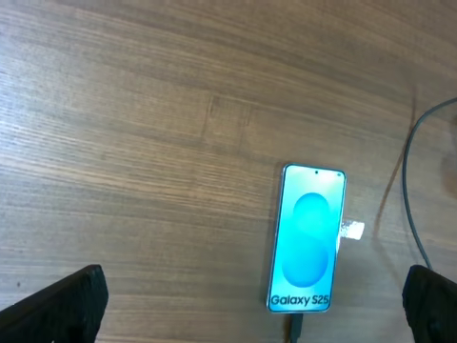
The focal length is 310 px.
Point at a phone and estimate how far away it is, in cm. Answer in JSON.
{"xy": [311, 200], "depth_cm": 31.0}
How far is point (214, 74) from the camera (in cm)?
28.4
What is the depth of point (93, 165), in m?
0.252
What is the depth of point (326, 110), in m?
0.323
